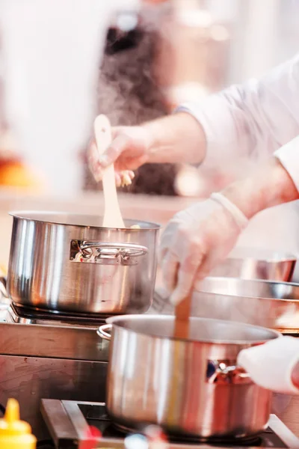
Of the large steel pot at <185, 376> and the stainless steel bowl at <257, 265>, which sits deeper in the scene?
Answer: the stainless steel bowl
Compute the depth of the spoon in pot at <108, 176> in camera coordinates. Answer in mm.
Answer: 2234 mm
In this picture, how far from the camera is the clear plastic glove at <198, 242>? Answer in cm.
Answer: 186.9 cm
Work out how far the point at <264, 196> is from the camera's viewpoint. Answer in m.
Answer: 2.058 m
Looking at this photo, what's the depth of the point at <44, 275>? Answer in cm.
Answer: 207.4 cm
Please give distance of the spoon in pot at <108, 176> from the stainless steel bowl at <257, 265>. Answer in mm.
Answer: 422 mm
